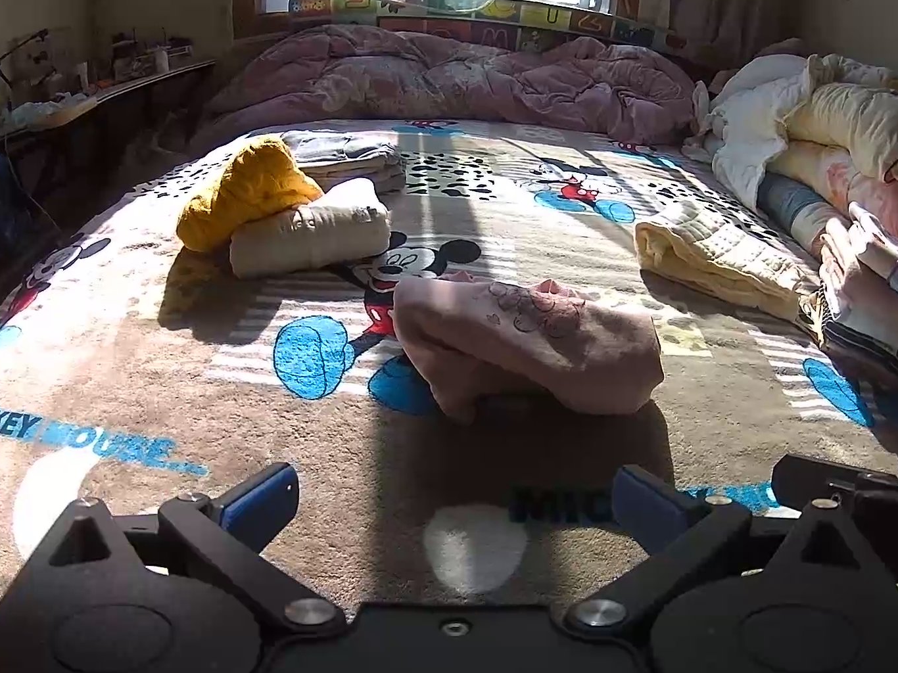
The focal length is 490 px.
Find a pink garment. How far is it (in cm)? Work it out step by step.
Pixel: (473, 339)
Opposite edges: (405, 350), (659, 353)
Apparent size = √((659 − 405)² + (353 − 350)²) = 254 px
Physical size ≈ 19.8 cm
Depth = focal length × physical size / apparent size = 490 × 19.8 / 254 = 38.2 cm
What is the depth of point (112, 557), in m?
0.062
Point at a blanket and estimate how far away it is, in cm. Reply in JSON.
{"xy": [137, 374], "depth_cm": 41.0}
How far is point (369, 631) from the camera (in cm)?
5.7
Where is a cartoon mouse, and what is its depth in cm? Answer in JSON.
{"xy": [316, 354], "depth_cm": 45.7}
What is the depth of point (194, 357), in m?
0.439
